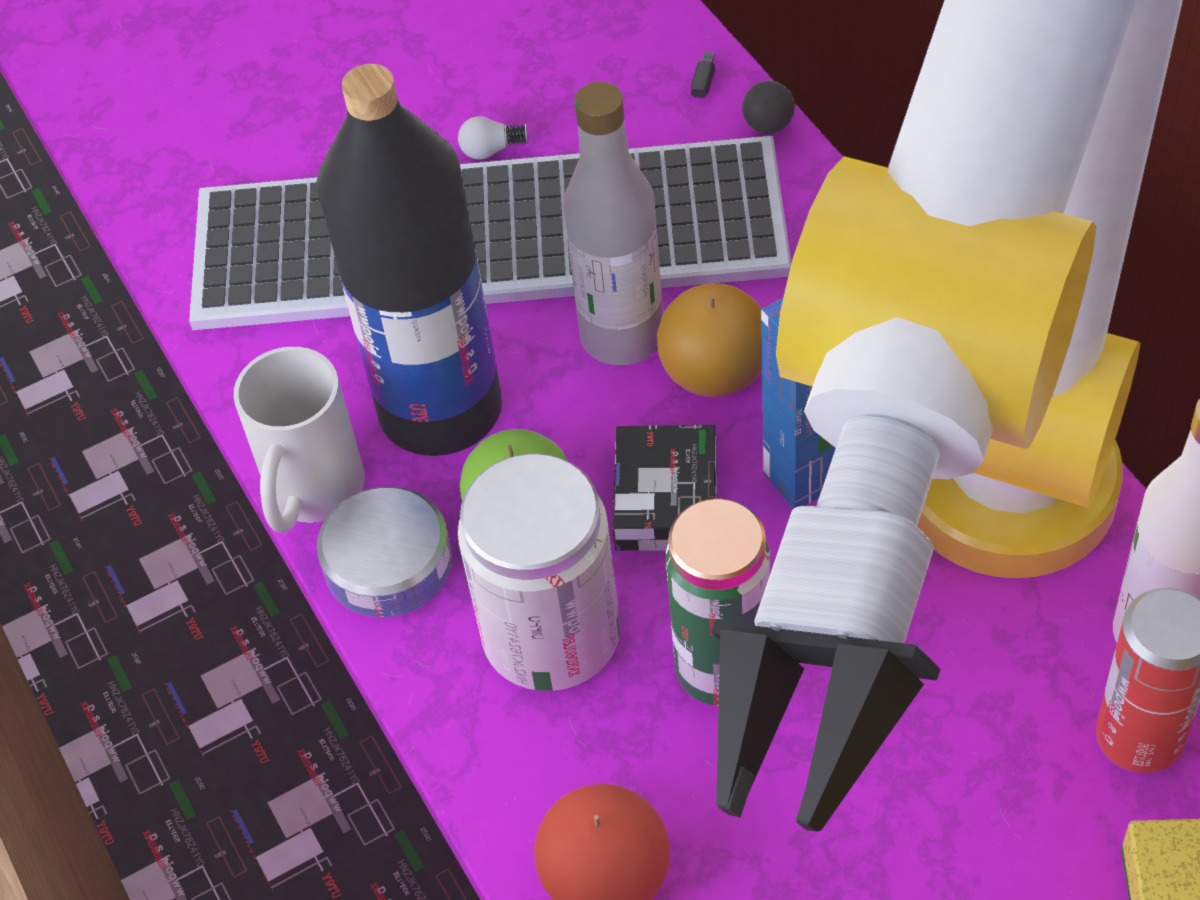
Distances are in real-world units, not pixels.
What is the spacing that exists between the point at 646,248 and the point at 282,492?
0.29m

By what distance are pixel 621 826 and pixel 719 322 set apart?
1.214ft

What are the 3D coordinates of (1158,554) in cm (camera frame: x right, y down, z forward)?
(32.2, 6.0, 120.4)

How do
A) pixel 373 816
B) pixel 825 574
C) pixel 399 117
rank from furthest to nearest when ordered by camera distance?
1. pixel 373 816
2. pixel 399 117
3. pixel 825 574

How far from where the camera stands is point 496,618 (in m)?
1.26

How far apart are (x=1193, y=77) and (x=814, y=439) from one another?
0.53 metres

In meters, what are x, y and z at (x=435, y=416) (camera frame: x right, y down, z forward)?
(-0.110, -0.022, 1.395)

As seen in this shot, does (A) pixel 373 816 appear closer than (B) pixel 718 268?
No

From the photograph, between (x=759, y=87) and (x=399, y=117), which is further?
(x=759, y=87)

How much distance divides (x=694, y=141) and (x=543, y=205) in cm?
13.5

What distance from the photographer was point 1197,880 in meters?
1.18

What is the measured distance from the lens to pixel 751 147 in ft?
5.10

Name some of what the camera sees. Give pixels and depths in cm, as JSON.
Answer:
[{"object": "box", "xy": [659, 480], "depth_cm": 137.3}, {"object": "mug", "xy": [303, 451], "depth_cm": 134.3}]

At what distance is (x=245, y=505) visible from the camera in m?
2.28

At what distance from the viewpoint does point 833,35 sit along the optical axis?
2.17m

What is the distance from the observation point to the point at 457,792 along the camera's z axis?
1.28 metres

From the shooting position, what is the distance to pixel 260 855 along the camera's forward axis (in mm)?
2034

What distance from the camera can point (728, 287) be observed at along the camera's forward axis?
141.5 centimetres
